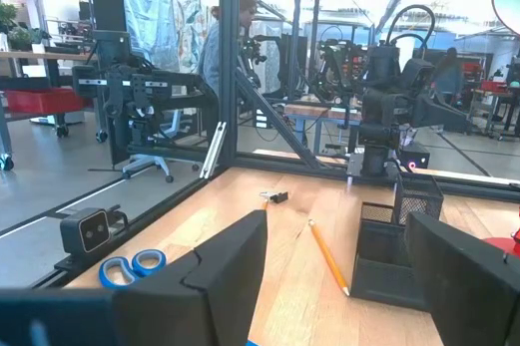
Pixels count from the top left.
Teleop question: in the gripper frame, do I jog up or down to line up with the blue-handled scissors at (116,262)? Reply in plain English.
To aim directly at the blue-handled scissors at (116,262), the end effector must shift, in its own frame, down.
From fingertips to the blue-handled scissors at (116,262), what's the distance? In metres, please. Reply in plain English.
Right now, the blue-handled scissors at (116,262) is 0.400 m from the gripper tips.
